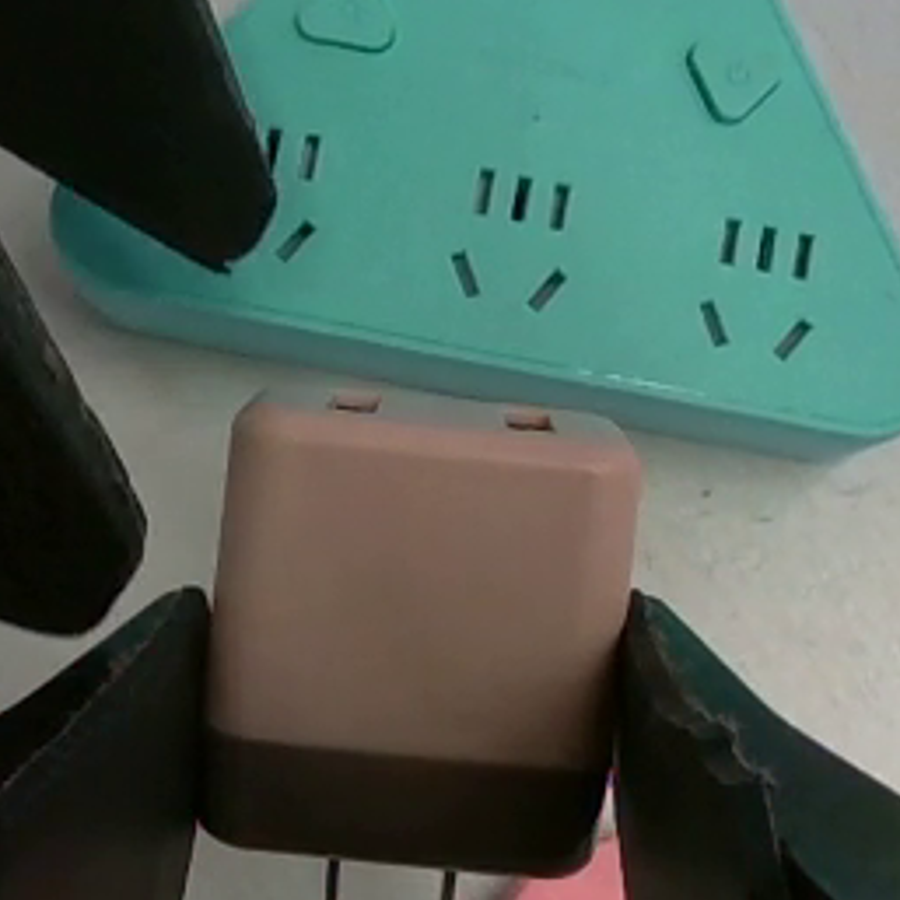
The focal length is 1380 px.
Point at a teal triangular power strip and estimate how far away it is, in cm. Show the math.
Pixel: (572, 180)
Edge pixels: (189, 339), (798, 46)
Size in the image = √((798 − 189)² + (339 − 46)²) = 676 px
Real size ≈ 11.4 cm
Depth = focal length × real size / size in the image = 1380 × 11.4 / 676 = 23.3 cm
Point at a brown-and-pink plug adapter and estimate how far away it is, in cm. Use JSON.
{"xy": [421, 555], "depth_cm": 12.9}
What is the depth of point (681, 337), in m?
0.226
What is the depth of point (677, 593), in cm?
24.7
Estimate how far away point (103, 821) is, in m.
0.102
